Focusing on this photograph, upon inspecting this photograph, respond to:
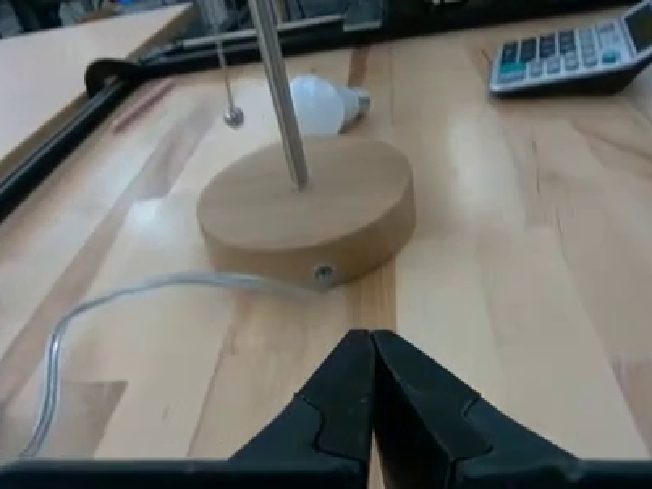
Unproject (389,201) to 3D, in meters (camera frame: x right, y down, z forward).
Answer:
(0.036, -0.025, 0.305)

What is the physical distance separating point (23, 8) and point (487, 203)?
3.315 m

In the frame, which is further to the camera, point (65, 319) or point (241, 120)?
point (241, 120)

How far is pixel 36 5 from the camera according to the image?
2850 mm

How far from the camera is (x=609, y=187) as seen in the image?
0.329 metres

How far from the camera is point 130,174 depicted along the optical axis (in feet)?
1.568

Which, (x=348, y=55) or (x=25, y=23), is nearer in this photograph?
(x=348, y=55)

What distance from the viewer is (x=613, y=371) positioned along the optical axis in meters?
0.222

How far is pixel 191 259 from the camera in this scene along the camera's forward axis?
1.140 ft

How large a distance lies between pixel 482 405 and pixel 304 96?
0.377 metres

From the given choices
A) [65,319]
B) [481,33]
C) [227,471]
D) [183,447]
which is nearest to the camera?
[227,471]

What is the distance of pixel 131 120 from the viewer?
0.593 meters

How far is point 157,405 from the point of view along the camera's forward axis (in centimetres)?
25.2

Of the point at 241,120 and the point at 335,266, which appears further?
the point at 241,120

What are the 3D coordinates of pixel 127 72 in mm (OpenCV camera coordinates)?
(-260, -224, 686)

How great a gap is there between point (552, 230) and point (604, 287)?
0.052 metres

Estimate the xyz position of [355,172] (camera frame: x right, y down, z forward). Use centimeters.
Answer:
(1.8, -4.6, 33.7)

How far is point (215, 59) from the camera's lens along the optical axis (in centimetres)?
69.2

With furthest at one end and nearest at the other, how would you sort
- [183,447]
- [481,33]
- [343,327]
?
[481,33], [343,327], [183,447]

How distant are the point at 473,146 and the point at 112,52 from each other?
68.9cm

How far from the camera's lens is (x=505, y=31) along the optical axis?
23.89 inches

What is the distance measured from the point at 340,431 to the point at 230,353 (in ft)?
0.713

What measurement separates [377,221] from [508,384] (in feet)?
0.366
